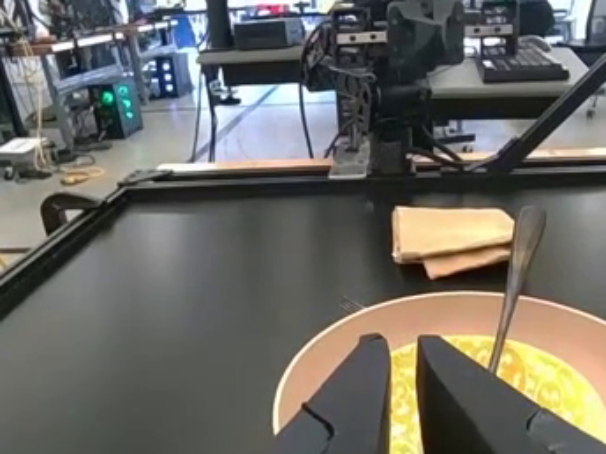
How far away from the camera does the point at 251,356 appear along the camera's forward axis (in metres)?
0.43

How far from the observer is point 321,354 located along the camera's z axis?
33.3 cm

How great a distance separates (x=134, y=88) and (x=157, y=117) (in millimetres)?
490

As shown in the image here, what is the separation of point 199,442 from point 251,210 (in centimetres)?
41.2

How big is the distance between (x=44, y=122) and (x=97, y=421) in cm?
466.3

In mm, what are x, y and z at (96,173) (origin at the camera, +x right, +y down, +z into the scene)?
(-1340, -344, 3879)

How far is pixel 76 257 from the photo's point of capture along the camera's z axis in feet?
2.10

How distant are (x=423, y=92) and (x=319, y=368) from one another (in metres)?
0.48

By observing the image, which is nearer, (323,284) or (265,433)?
(265,433)

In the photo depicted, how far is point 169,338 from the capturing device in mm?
467

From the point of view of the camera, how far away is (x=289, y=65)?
3.673 feet

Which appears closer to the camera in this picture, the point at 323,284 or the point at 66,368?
the point at 66,368

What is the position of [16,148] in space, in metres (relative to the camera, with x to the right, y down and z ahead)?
(-2.020, -0.548, 4.267)

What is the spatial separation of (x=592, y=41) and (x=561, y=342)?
383.6 cm

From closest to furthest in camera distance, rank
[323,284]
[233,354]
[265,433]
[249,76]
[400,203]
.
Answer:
[265,433]
[233,354]
[323,284]
[400,203]
[249,76]

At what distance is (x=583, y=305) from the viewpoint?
1.444 feet

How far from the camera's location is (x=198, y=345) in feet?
1.48

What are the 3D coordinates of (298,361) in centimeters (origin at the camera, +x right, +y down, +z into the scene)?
(-0.2, 7.6, 31.7)

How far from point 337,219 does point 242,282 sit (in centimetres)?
17.1

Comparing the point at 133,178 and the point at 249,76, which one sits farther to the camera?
the point at 249,76

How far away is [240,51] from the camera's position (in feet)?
3.86

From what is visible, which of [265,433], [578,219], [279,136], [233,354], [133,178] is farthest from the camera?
[279,136]

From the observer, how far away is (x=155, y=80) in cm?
545.2
